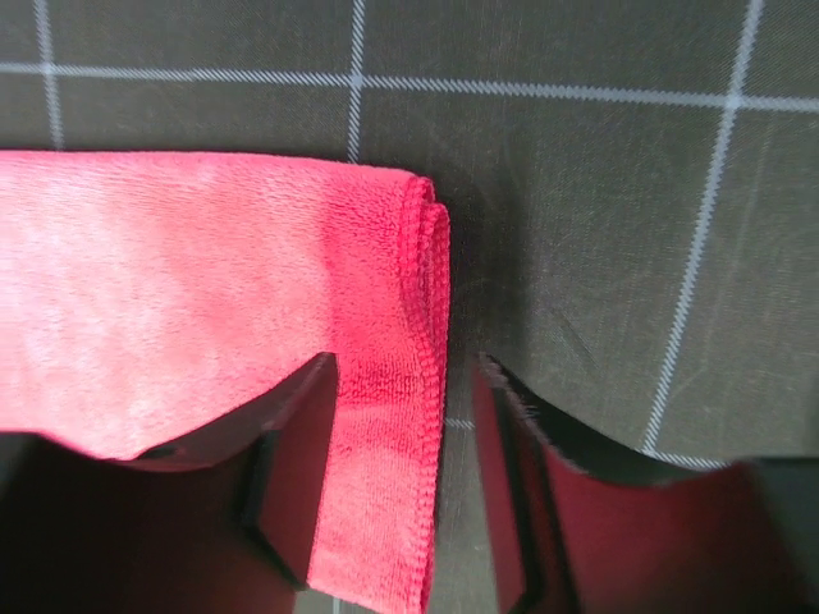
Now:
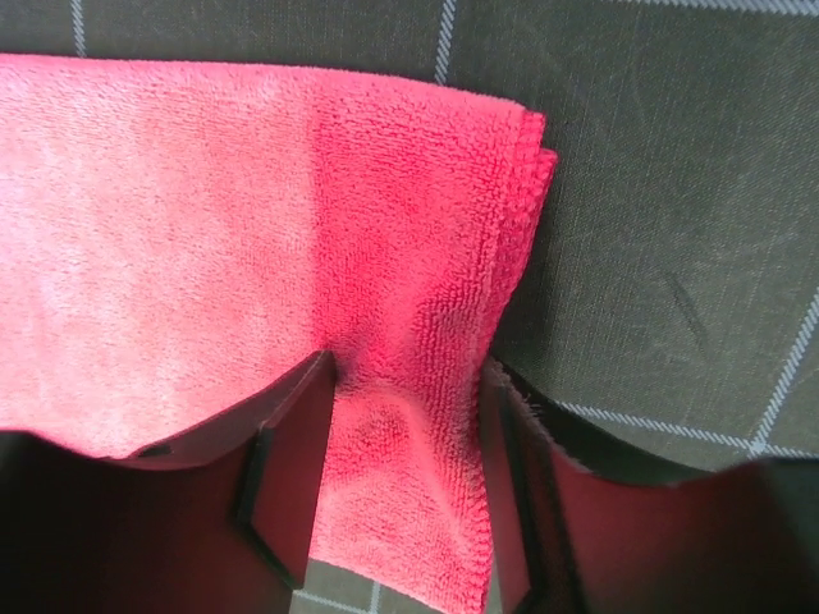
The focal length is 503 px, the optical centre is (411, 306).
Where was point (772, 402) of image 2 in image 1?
[653, 414]
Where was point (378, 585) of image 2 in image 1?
[337, 600]
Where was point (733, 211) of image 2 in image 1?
[600, 256]
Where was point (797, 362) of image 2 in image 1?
[669, 379]
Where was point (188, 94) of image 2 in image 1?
[142, 179]
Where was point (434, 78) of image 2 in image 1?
[347, 157]
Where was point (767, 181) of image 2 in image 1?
[622, 230]
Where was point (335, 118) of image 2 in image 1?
[260, 195]
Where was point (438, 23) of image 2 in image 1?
[347, 114]
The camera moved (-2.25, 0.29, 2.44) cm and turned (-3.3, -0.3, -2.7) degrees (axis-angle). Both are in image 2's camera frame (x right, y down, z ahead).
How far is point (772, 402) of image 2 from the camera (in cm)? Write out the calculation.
Match in image 1: (653, 414)
Lens distortion: small
With the camera's turn undone = (653, 414) rotated by (3.3, 0.3, 2.7) degrees = (649, 395)
Disparity in x = 649 - 772 = -123 px
Pixels from centre = 649 - 411 = 238 px
Depth = (focal length × move right - pixels from centre × move ahead) / disparity = (503 × (-2.25) - 238 × 2.44) / (-123) = (-1131.75 - 580.72) / (-123) = -1712.47 / (-123) = 13.9 cm
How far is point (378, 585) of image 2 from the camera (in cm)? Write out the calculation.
Match in image 1: (337, 600)
Lens distortion: small
With the camera's turn undone = (337, 600) rotated by (3.3, 0.3, 2.7) degrees = (329, 559)
Disparity in x = 329 - 378 = -49 px
Pixels from centre = 329 - 411 = -82 px
Depth = (focal length × move right - pixels from centre × move ahead) / disparity = (503 × (-2.25) - (-82) × 2.44) / (-49) = (-1131.75 - (-200.08)) / (-49) = -931.67 / (-49) = 19.0 cm
